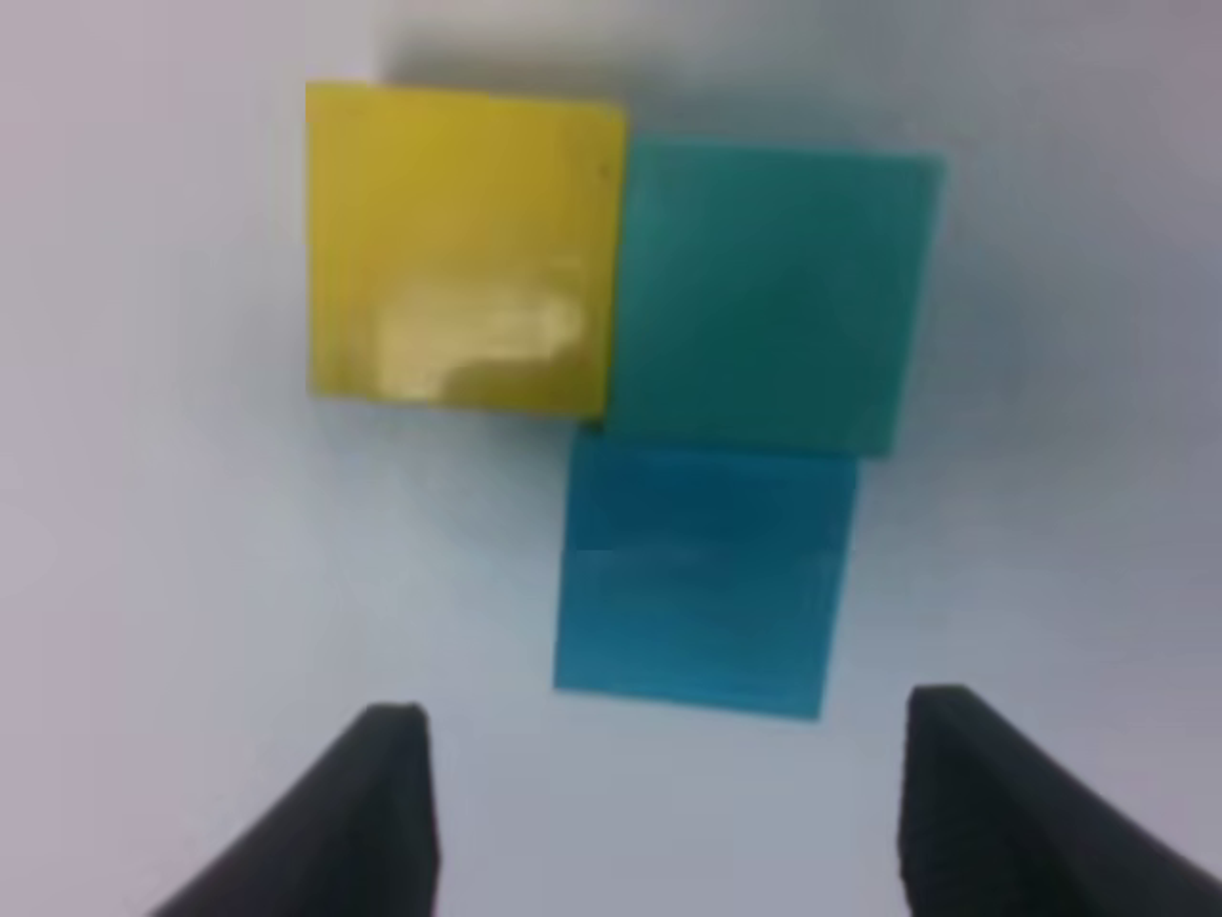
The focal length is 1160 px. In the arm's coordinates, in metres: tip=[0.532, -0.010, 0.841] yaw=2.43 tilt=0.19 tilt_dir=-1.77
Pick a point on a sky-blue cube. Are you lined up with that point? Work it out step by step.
Sky-blue cube: pixel (703, 575)
Where the gripper would land: (652, 607)
Error right in the picture ~ 0.007 m
Error up in the picture ~ 0.005 m
Picture right, in the arm's axes = (cos(yaw), sin(yaw)) = (cos(2.43), sin(2.43)) = (-0.757, 0.653)
Picture up, in the arm's axes = (-sin(yaw), cos(yaw)) = (-0.653, -0.757)
Move = error right * picture right + error up * picture up = 0.007 * (-0.757, 0.653) + 0.005 * (-0.653, -0.757) = (-0.009, 0.001) m
Target = tip + move = (0.532, -0.010) + (-0.009, 0.001) = (0.523, -0.009) m
Length of the move = sqrt((-0.009)**2 + 0.001**2) = 0.009 m
Lined up (within 0.02 m)? 0.009 < 0.02, so yes
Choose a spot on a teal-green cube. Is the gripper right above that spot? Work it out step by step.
Teal-green cube: pixel (770, 297)
Where the gripper would land: (652, 607)
Error right in the picture ~ 0.015 m
Error up in the picture ~ 0.043 m
Picture right, in the arm's axes = (cos(yaw), sin(yaw)) = (cos(2.43), sin(2.43)) = (-0.757, 0.653)
Picture up, in the arm's axes = (-sin(yaw), cos(yaw)) = (-0.653, -0.757)
Move = error right * picture right + error up * picture up = 0.015 * (-0.757, 0.653) + 0.043 * (-0.653, -0.757) = (-0.039, -0.023) m
Target = tip + move = (0.532, -0.010) + (-0.039, -0.023) = (0.493, -0.033) m
Length of the move = sqrt((-0.039)**2 + (-0.023)**2) = 0.045 m
Lined up (within 0.02 m)? 0.045 >= 0.02, so no
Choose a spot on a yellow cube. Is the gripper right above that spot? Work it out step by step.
Yellow cube: pixel (464, 249)
Where the gripper would land: (652, 607)
Error right in the picture ~ -0.023 m
Error up in the picture ~ 0.049 m
Picture right, in the arm's axes = (cos(yaw), sin(yaw)) = (cos(2.43), sin(2.43)) = (-0.757, 0.653)
Picture up, in the arm's axes = (-sin(yaw), cos(yaw)) = (-0.653, -0.757)
Move = error right * picture right + error up * picture up = -0.023 * (-0.757, 0.653) + 0.049 * (-0.653, -0.757) = (-0.015, -0.052) m
Target = tip + move = (0.532, -0.010) + (-0.015, -0.052) = (0.517, -0.062) m
Length of the move = sqrt((-0.015)**2 + (-0.052)**2) = 0.054 m
Lined up (within 0.02 m)? 0.054 >= 0.02, so no
